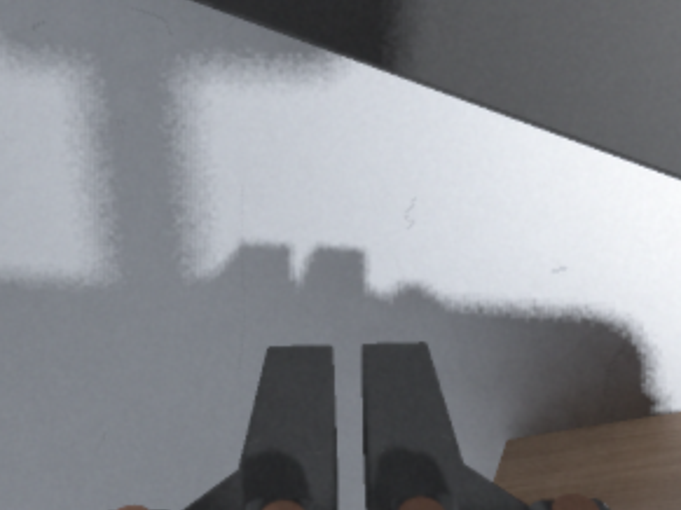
1. How much farther than the point at column 384, row 120 is the point at column 120, row 286 from the camera? Roughly is fine. Write numbers in words.
Twenty-eight millimetres
2. What's the z-distance of the point at column 670, row 223 from the camera? Roughly is fine. Write numbers in words.
One hundred fifty-six millimetres
3. Which is further into the scene, the point at column 150, row 150 or the cube at column 663, row 506?
The point at column 150, row 150
4. What distance is there between the point at column 150, row 150 and the cube at column 663, row 506? Roughly is fine. Write numbers in words.
One hundred nine millimetres
